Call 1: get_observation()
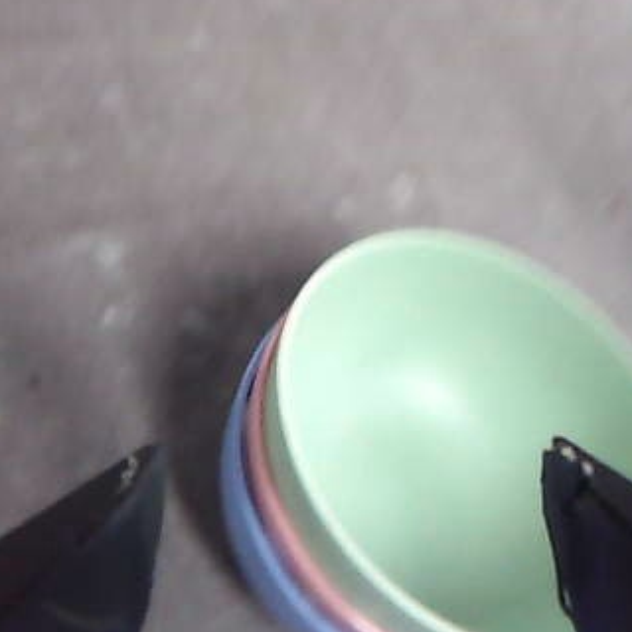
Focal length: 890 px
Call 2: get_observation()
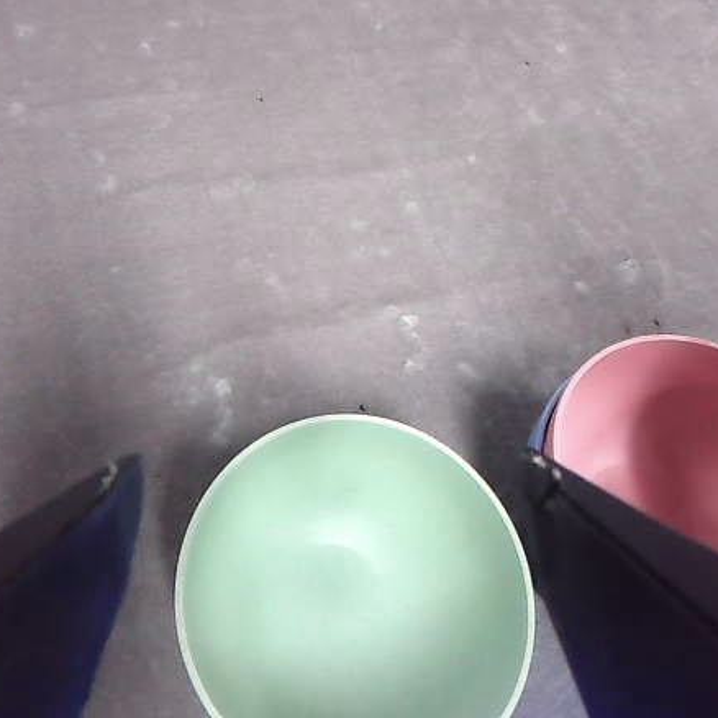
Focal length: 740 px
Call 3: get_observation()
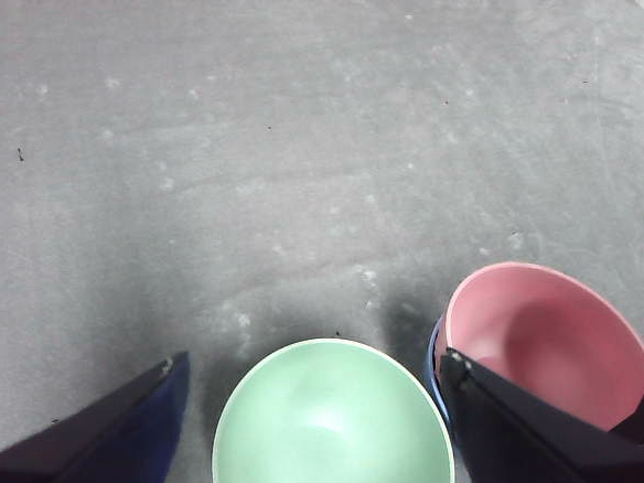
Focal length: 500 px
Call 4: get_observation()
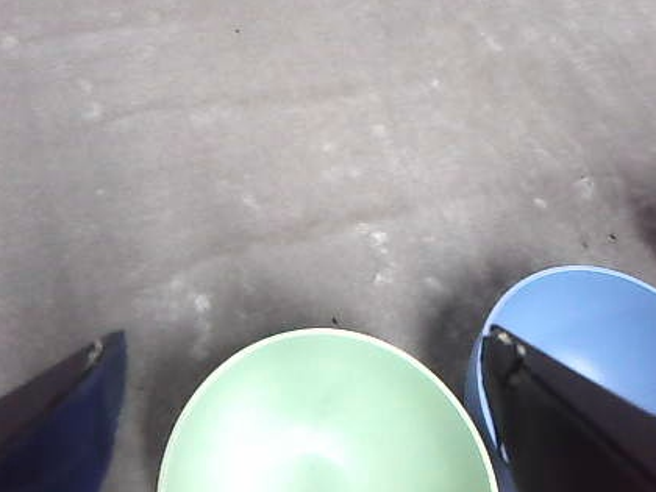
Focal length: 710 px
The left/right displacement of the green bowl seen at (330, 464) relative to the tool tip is 1.3 cm to the right.
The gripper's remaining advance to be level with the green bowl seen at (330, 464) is 19.9 cm.
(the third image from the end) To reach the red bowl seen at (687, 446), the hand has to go right.
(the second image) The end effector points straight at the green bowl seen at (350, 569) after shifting 1.0 cm to the right and 18.0 cm down.
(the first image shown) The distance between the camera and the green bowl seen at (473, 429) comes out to 37.6 cm.
